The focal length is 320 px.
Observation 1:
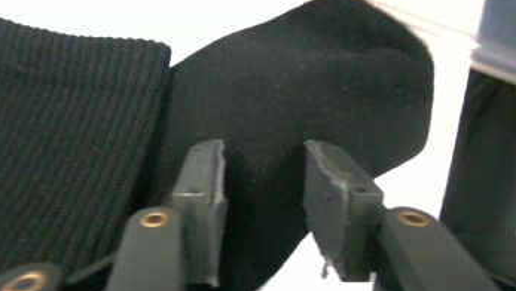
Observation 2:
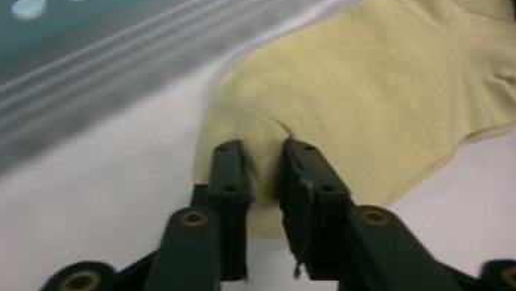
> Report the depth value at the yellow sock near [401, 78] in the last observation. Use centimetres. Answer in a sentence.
The yellow sock near [401, 78] in the last observation has a depth from the camera of 13.7 centimetres.
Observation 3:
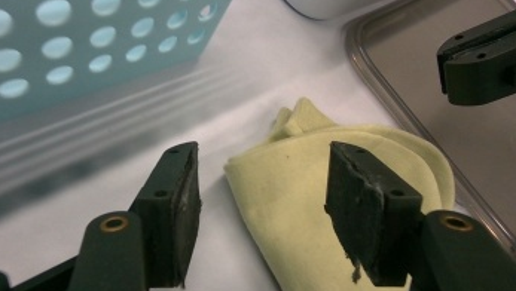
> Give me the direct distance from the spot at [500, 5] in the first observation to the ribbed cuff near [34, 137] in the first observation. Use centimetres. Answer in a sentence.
From the spot at [500, 5] in the first observation to the ribbed cuff near [34, 137] in the first observation it is 19.3 centimetres.
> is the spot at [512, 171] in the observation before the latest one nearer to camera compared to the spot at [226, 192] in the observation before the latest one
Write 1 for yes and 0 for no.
0
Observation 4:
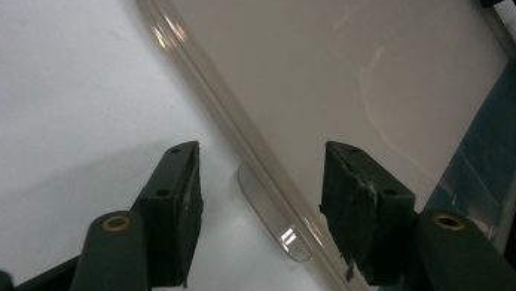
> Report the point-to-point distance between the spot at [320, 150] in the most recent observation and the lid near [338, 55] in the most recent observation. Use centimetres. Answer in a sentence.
From the spot at [320, 150] in the most recent observation to the lid near [338, 55] in the most recent observation it is 6.0 centimetres.
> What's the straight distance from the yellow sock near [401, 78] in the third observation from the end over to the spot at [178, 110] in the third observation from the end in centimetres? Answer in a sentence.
Between the yellow sock near [401, 78] in the third observation from the end and the spot at [178, 110] in the third observation from the end, the distance is 9.1 centimetres.
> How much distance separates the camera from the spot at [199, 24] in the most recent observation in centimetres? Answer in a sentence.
Seen from the camera, the spot at [199, 24] in the most recent observation lies at a depth of 12.7 centimetres.
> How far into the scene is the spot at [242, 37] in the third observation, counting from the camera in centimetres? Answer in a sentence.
From the lens, the spot at [242, 37] in the third observation is about 18.8 centimetres away.
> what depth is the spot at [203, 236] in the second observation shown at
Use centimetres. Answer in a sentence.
The scene depth at the spot at [203, 236] in the second observation shown is 6.1 centimetres.
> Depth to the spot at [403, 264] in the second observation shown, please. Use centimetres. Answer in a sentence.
Along the camera's viewing axis, the spot at [403, 264] in the second observation shown is 5.6 centimetres out.
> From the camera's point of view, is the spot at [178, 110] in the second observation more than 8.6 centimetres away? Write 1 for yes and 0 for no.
1
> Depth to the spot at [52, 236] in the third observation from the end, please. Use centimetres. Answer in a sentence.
The z-distance from the camera to the spot at [52, 236] in the third observation from the end is 9.5 centimetres.
